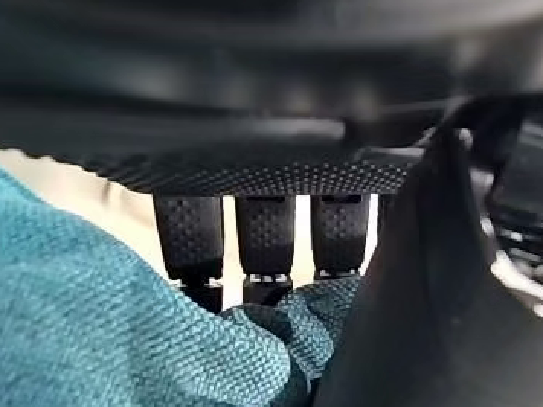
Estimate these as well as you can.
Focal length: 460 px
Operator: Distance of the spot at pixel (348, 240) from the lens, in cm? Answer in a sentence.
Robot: From the lens, the spot at pixel (348, 240) is about 15.0 cm away.
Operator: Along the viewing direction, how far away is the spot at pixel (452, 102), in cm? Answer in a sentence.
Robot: Measured from the camera, the spot at pixel (452, 102) is 6.0 cm away.
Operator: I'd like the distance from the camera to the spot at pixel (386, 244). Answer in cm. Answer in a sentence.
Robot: In this image, the depth of the spot at pixel (386, 244) is roughly 7.7 cm.
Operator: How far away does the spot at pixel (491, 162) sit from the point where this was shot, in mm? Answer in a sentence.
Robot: From the viewpoint of this photo, the spot at pixel (491, 162) is 63 mm away.
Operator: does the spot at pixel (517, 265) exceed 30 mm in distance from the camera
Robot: yes
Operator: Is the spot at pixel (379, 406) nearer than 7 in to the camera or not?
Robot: yes
